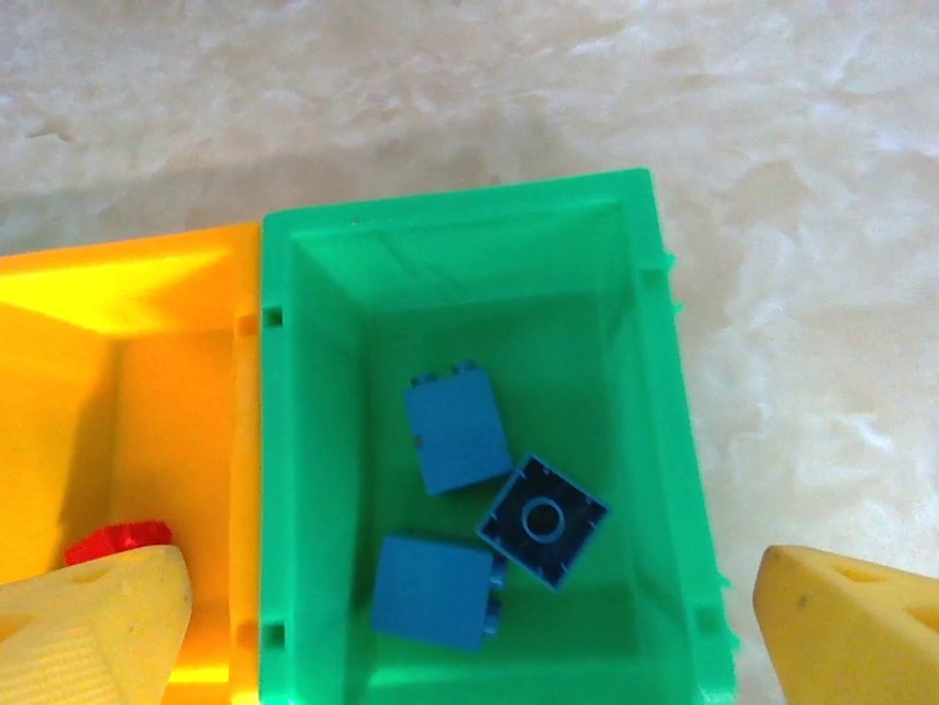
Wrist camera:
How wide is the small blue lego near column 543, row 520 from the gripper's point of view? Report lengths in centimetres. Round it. 3
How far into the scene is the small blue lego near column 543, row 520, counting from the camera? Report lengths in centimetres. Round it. 19
